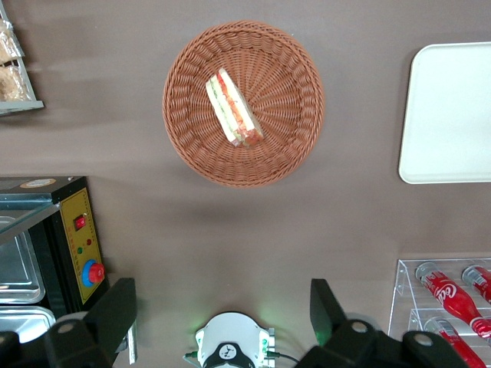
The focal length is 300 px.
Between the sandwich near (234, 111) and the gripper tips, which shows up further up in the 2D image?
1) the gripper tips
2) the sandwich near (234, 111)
2
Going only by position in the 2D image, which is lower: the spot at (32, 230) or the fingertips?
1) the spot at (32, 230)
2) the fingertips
2
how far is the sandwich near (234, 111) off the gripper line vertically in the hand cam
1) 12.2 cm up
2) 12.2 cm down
1
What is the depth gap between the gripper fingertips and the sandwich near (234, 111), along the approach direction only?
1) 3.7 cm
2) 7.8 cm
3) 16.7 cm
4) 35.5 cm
4
